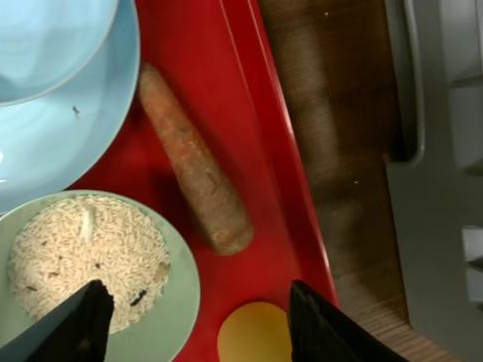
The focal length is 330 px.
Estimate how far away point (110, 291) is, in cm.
20.2
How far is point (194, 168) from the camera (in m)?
0.186
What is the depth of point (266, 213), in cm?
22.9
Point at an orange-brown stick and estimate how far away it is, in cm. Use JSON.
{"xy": [217, 209], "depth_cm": 18.8}
